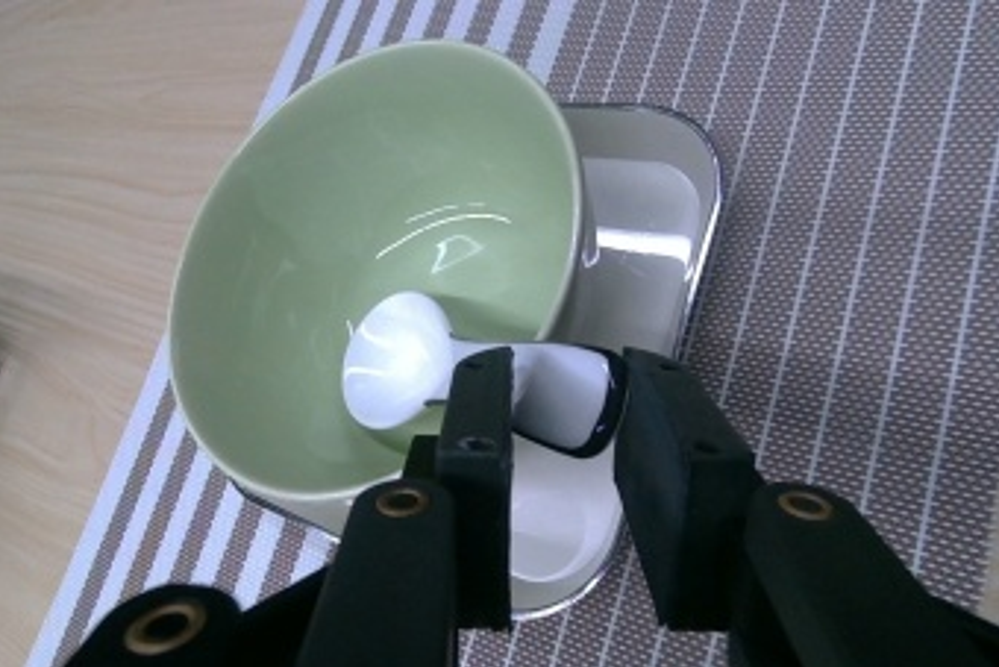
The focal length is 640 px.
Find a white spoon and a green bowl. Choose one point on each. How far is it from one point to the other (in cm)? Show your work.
White spoon: at (404, 351), depth ≈ 17.9 cm
Green bowl: at (401, 183), depth ≈ 20.1 cm
Offset across the image ≈ 5.3 cm
Depth offset = 20.1 - 17.9 = 2.2 cm
Total distance = √(offset across the image² + depth offset²) = √(5.3² + 2.2²) = 5.7 cm
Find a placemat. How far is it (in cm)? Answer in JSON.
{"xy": [880, 110], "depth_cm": 18.1}
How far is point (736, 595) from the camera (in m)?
0.07
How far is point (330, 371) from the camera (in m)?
0.20
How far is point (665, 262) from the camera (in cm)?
19.0
